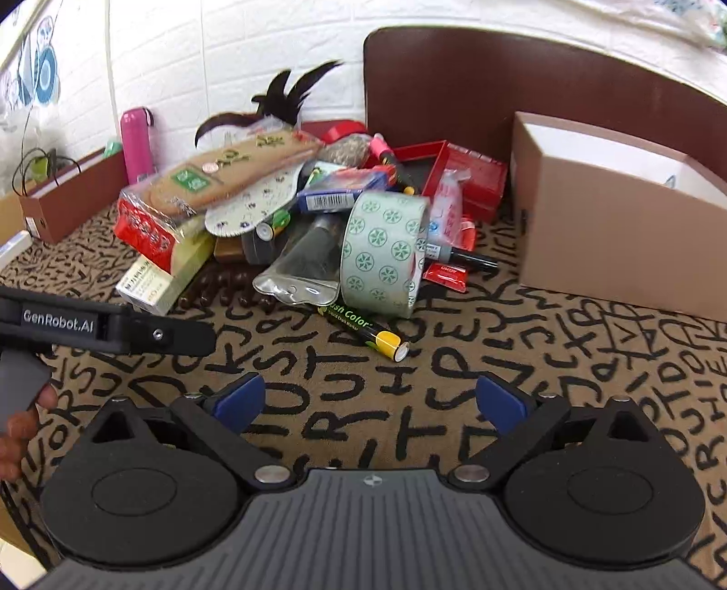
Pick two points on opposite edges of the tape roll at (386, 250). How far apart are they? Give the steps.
Physical size ≈ 8.1 cm
Edges: (373, 312), (393, 192)
Size in the image = √((393 - 373)² + (312 - 192)²) = 122 px
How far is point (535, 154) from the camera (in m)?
0.23
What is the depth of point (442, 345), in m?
0.22
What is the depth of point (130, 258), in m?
0.35
